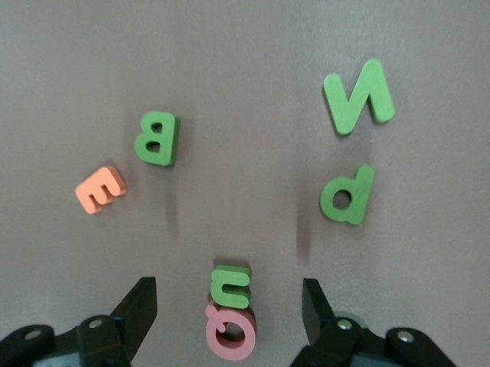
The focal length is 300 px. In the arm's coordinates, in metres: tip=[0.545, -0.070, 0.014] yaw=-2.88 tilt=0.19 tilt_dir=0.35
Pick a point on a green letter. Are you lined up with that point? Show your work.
Green letter: at (230, 284)
Where the gripper would land: (235, 286)
Error right in the picture ≈ -0.006 m
Error up in the picture ≈ -0.003 m
Picture right, in the arm's axes = (cos(yaw), sin(yaw)) = (cos(-2.88), sin(-2.88)) = (-0.966, -0.259)
Picture up, in the arm's axes = (-sin(yaw), cos(yaw)) = (0.259, -0.966)
Move = error right * picture right + error up * picture up = -0.006 * (-0.966, -0.259) + (-0.003) * (0.259, -0.966) = (0.005, 0.004) m
Target = tip + move = (0.545, -0.070) + (0.005, 0.004) = (0.550, -0.066) m
Distance to move = sqrt(0.005^2 + 0.004^2) = 0.006 m
Lined up (within 0.02 m)? 0.006 < 0.02, so yes
